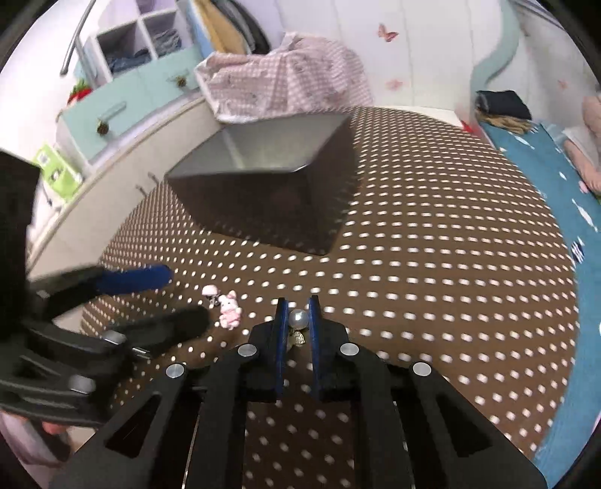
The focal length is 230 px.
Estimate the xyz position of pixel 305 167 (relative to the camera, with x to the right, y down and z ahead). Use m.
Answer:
(0.005, -0.043, 0.113)

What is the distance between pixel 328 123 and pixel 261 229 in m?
0.093

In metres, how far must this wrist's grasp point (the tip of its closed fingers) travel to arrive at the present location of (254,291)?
0.042

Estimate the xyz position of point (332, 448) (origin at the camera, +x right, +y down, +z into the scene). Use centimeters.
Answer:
(1.8, 9.6, 8.2)

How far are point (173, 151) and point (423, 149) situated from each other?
2.992ft

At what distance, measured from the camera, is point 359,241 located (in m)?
0.161

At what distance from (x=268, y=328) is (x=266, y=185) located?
0.080 meters

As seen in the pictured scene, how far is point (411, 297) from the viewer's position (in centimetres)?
12.4

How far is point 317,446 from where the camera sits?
0.278ft

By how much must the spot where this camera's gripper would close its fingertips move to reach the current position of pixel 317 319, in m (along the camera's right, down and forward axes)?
(0.008, -0.007, -0.033)

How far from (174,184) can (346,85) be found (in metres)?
1.112

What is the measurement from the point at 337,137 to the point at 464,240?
116mm

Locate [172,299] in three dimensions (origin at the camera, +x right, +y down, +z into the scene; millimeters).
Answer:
(-103, 41, 172)

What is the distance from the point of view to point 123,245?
0.265m

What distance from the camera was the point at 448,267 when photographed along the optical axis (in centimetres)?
13.0

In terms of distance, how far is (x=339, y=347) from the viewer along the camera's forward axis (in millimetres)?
81

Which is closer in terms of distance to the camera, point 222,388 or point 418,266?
point 222,388

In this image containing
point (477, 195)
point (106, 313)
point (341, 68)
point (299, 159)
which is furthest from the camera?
point (341, 68)

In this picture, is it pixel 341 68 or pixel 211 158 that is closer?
pixel 211 158

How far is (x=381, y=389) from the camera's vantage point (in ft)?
0.189

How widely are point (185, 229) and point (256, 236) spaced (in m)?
0.104

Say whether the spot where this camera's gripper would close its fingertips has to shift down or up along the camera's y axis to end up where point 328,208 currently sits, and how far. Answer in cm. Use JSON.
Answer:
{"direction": "up", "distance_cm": 6.3}

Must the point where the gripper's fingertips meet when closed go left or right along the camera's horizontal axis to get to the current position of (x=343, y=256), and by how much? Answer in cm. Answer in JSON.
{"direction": "right", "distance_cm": 3.1}

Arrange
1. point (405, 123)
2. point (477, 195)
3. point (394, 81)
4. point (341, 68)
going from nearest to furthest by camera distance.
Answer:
point (477, 195) < point (405, 123) < point (341, 68) < point (394, 81)

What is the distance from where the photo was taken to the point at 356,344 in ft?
0.264

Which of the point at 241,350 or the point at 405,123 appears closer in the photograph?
the point at 241,350

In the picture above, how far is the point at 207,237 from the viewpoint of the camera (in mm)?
214
